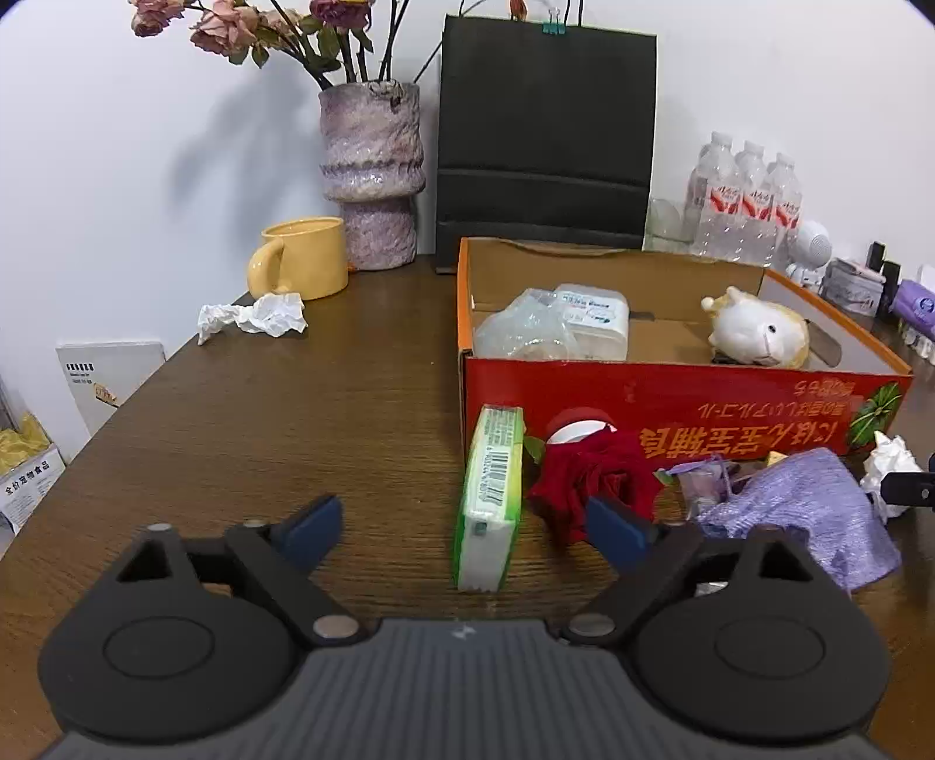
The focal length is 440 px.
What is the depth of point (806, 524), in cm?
14.5
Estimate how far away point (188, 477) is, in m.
0.212
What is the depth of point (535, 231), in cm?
48.2
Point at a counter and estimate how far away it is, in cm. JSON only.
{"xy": [291, 421], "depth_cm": 26.0}
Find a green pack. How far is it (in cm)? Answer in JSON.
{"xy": [491, 485], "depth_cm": 14.6}
